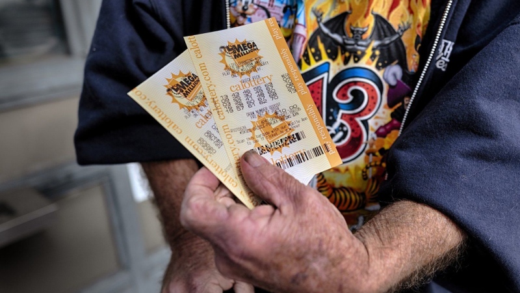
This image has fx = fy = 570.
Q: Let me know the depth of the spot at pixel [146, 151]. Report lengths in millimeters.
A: Maybe 625mm.
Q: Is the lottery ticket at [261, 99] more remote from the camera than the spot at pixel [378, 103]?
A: no
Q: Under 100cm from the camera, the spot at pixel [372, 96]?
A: yes
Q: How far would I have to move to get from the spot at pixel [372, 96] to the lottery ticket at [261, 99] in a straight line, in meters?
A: Close to 0.147m.
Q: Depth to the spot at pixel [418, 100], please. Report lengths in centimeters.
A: About 58.6cm.
